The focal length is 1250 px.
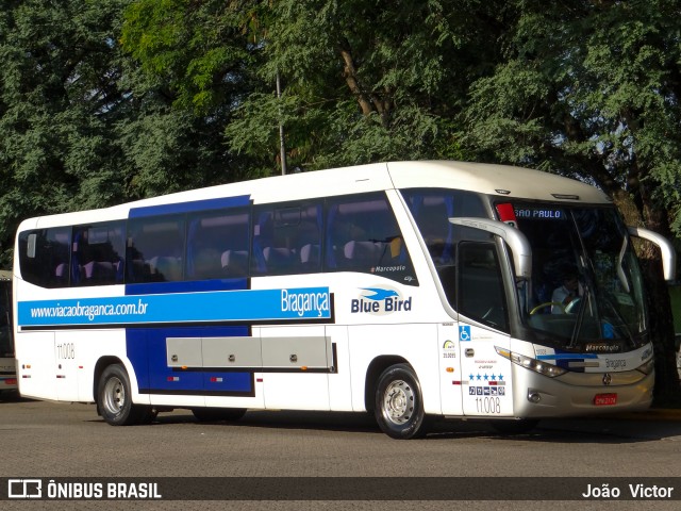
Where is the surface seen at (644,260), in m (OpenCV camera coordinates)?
(4.97, 0.08, 20.50)

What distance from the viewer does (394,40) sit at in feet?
73.8

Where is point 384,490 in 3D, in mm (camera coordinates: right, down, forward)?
(374, 1990, 10625)

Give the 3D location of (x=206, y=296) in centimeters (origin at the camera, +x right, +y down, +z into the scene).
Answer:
(-196, 60, 1842)

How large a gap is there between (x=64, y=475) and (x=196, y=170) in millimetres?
21560

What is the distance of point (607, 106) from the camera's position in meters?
18.1

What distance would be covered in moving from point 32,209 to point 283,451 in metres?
21.8

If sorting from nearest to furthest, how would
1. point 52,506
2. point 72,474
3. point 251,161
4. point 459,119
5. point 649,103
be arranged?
point 52,506
point 72,474
point 649,103
point 459,119
point 251,161

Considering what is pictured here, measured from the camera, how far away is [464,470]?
12.0m

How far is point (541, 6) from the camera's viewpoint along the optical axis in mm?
20547

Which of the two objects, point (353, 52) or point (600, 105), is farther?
point (353, 52)

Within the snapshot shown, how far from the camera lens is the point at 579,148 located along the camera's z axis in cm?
1917

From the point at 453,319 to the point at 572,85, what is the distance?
5.56 metres

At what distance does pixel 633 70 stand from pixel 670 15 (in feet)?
3.46

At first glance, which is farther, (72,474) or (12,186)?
(12,186)

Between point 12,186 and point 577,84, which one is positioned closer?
point 577,84

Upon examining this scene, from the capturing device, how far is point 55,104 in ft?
115

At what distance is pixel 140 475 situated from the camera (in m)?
12.2

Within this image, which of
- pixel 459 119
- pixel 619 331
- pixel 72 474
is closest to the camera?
pixel 72 474

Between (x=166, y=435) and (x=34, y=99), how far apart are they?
19.5m

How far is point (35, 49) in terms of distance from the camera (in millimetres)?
35594

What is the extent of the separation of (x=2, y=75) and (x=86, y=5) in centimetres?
322

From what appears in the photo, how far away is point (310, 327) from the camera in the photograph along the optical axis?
1697 cm
